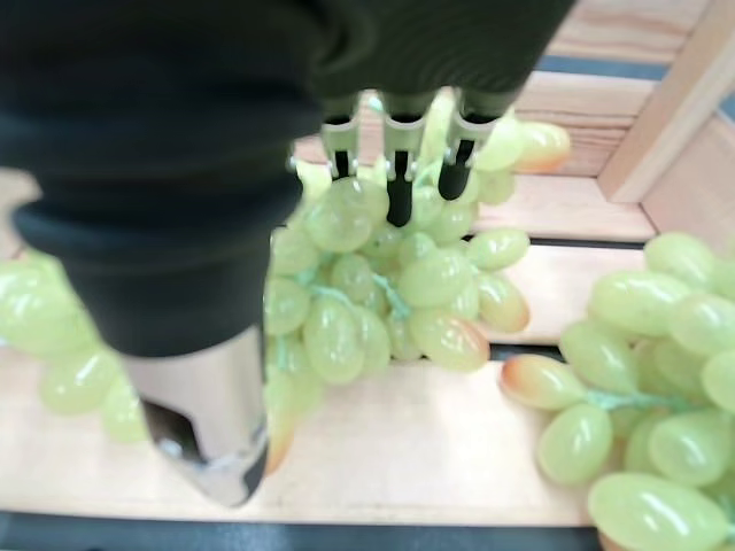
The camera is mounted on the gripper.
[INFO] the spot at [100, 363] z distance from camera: 14.6 centimeters
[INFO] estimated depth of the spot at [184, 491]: 14.3 centimeters
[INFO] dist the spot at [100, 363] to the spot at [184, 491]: 6.1 centimeters
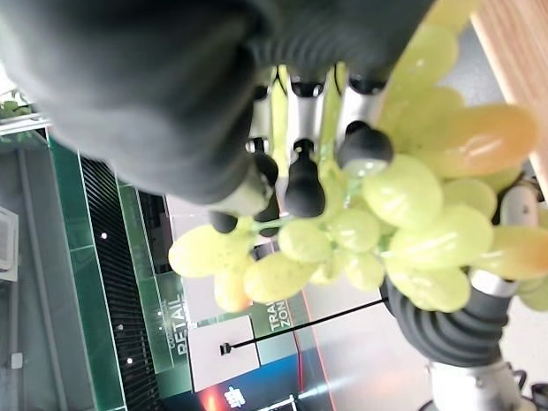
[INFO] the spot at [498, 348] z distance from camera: 20.3 centimeters
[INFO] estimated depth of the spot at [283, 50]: 6.5 centimeters
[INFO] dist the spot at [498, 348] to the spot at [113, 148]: 26.9 centimeters
